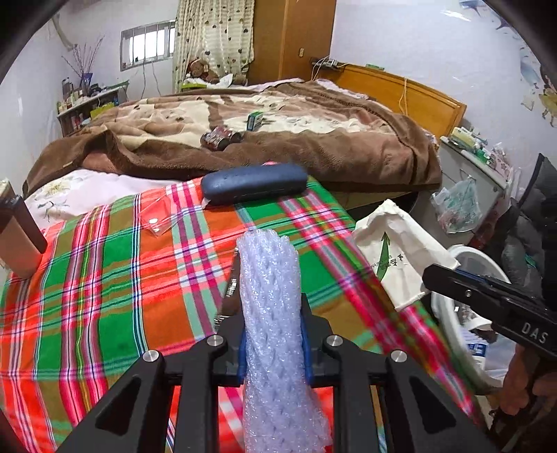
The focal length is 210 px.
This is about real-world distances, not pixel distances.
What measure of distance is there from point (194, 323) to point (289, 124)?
0.784 m

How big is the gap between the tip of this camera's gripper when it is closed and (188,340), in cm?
8.2

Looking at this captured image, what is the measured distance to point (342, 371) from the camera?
0.060 meters

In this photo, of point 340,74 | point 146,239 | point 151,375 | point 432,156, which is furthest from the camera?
point 340,74

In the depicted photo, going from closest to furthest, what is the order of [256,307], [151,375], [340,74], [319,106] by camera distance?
[151,375] < [256,307] < [319,106] < [340,74]

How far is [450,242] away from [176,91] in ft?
8.731

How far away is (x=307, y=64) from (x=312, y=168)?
174.9 centimetres

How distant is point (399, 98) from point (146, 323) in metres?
1.682

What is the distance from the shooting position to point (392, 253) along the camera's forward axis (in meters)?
0.147

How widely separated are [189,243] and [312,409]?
0.193 metres

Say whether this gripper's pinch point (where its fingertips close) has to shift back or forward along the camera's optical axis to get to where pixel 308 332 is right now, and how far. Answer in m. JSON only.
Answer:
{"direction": "back", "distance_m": 0.046}

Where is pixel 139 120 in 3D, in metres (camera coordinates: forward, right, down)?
(0.644, -0.571, -0.513)

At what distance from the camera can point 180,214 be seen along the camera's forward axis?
240 mm

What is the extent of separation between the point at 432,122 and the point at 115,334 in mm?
1575

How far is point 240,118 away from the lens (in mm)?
755

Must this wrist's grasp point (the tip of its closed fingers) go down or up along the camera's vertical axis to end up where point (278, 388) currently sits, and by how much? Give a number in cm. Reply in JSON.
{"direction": "down", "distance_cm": 1.7}

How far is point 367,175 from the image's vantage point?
0.633 m

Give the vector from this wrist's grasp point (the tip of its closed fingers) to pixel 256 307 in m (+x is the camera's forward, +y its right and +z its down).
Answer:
(-0.037, -0.009, -0.006)

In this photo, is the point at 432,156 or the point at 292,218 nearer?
the point at 292,218

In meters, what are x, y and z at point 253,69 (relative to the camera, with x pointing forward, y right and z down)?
(1.806, -0.256, -1.963)

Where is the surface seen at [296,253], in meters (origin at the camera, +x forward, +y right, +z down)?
(0.124, 0.012, 0.005)

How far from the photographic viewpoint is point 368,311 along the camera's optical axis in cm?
17.6

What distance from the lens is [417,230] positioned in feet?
0.441

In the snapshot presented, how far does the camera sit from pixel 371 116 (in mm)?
851

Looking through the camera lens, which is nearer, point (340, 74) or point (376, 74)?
point (376, 74)

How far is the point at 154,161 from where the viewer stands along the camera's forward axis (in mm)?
409

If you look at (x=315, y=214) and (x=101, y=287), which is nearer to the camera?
(x=101, y=287)
